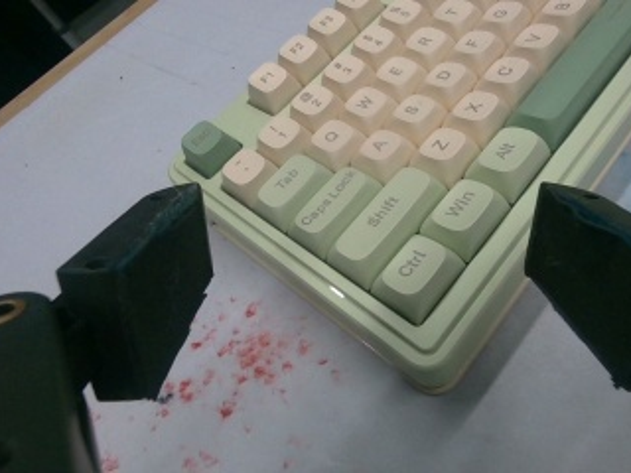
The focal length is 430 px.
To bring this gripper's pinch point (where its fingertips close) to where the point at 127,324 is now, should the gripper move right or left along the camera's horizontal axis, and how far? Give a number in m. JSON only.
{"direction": "left", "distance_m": 0.044}

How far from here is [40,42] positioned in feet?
4.638

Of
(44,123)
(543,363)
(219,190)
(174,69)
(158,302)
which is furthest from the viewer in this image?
(44,123)

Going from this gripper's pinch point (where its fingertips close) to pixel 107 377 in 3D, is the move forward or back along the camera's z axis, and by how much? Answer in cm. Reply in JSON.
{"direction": "back", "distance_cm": 3.1}

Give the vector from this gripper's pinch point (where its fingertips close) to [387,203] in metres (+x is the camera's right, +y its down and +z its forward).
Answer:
(0.009, -0.006, 0.024)

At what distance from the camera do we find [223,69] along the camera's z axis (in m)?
0.277

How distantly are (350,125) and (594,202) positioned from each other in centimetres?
9.4

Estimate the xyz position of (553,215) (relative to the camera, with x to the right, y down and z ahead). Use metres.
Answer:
(0.050, -0.004, 0.087)

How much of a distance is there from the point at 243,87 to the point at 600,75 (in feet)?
0.613

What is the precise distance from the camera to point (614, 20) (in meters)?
0.138

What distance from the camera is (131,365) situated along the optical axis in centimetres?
7.5

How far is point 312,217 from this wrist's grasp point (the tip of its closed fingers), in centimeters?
3.4

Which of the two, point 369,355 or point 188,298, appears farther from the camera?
point 369,355

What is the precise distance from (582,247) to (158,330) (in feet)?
0.269

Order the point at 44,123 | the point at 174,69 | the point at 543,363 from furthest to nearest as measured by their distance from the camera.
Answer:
the point at 44,123, the point at 174,69, the point at 543,363

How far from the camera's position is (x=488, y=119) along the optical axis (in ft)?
0.442

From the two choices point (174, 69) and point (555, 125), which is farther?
point (174, 69)

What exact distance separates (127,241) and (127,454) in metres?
0.109

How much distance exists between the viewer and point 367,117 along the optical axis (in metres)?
0.154

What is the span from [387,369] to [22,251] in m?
0.217

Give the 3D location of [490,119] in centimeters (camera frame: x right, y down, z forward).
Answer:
(5.7, -3.8, 13.5)

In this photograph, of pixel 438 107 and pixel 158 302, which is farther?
pixel 438 107

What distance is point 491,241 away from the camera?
0.119 metres

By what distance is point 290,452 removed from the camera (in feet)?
0.430

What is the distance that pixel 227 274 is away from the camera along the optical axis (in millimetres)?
180

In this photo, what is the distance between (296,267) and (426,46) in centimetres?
10.0

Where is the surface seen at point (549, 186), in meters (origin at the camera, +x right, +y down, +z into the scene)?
(0.052, -0.011, 0.091)
